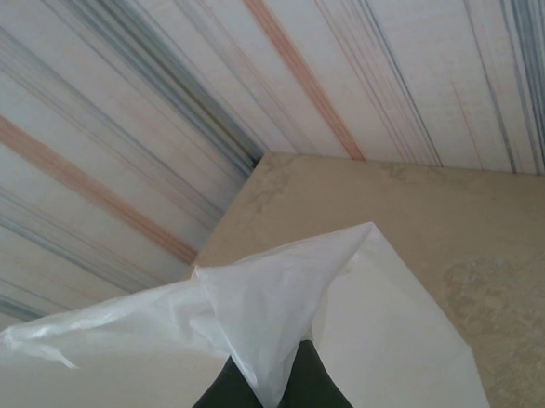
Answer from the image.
depth of the spot at pixel (386,42) ... 38 cm.
depth of the spot at pixel (35,16) ... 55 cm.
depth of the spot at pixel (70,111) ... 60 cm.
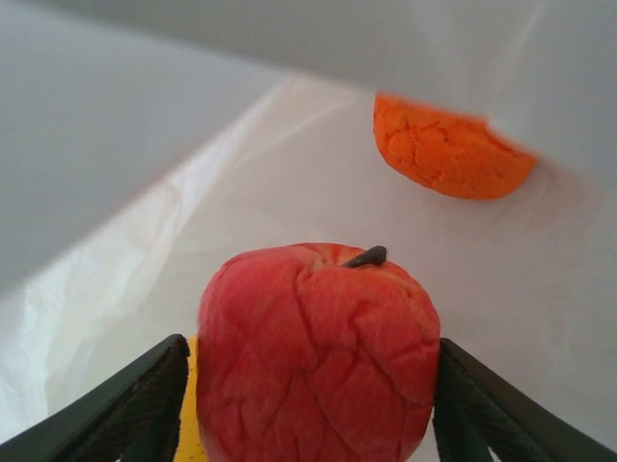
depth of the spot at pixel (158,373) ... 8 cm.
depth of the spot at pixel (202,352) ... 8 cm.
depth of the spot at pixel (504,315) ... 12 cm.
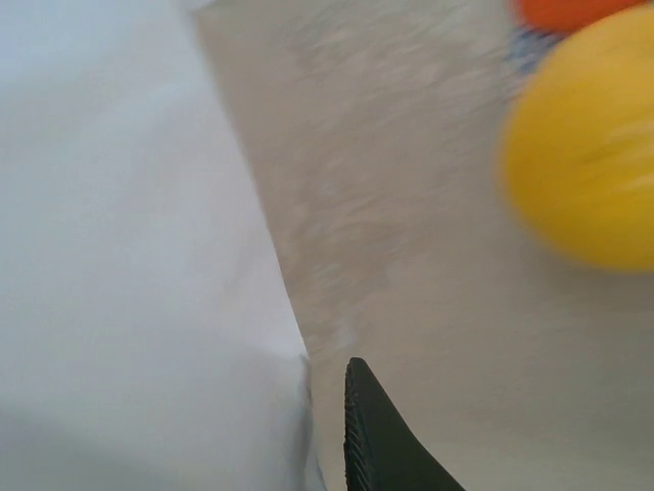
depth of the spot at pixel (632,472) ... 13 cm.
depth of the spot at pixel (340,86) ... 30 cm.
depth of the spot at pixel (433,164) ... 22 cm.
